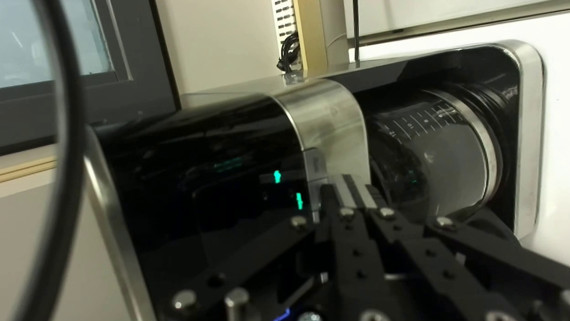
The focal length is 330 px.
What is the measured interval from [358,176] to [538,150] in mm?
224

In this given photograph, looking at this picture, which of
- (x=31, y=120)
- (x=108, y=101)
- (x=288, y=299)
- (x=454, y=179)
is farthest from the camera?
(x=108, y=101)

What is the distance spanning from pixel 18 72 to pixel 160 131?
0.432 m

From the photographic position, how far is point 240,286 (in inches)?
3.49

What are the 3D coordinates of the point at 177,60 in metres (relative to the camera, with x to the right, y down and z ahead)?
(-0.186, -0.173, 0.580)

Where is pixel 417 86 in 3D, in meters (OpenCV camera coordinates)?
(0.120, -0.067, 0.304)

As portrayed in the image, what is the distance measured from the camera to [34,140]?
42.2 centimetres

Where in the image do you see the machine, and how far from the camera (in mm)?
(197, 179), 142 mm

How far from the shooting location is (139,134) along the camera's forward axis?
0.134m

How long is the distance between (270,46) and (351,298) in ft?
2.085

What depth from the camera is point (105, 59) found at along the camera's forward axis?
53.2cm

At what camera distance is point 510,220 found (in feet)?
0.973

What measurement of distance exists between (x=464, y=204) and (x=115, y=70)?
522 millimetres

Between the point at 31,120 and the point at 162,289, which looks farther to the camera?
the point at 31,120

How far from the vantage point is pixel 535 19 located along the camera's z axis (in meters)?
0.281

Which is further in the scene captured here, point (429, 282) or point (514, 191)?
point (514, 191)

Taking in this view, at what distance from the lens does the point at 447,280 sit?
0.286 feet

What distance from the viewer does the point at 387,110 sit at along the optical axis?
27.6cm
